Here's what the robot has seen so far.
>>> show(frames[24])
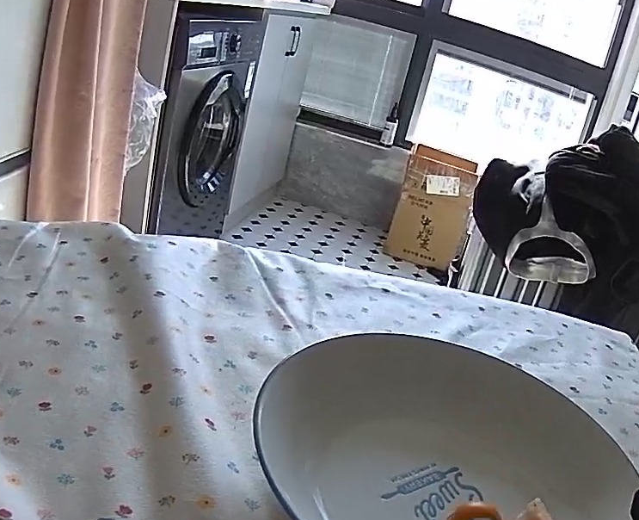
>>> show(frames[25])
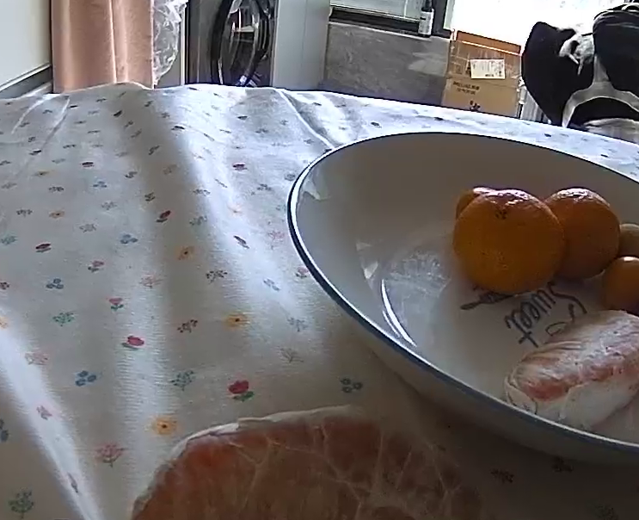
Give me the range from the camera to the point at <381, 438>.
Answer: 6.2 inches.
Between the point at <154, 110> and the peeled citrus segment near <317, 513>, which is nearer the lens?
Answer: The peeled citrus segment near <317, 513>.
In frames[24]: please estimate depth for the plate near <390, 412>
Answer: 13.4 inches.
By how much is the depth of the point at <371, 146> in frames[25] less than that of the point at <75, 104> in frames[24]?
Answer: 33.7 inches.
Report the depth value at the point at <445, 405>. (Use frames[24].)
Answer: 14.0 inches.
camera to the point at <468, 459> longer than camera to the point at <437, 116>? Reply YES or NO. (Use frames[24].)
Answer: NO.
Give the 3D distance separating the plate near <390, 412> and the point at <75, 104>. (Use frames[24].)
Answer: 40.1 inches.
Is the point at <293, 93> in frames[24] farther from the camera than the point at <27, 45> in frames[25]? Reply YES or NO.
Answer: YES.
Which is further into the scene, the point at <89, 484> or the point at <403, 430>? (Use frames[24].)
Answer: The point at <403, 430>.
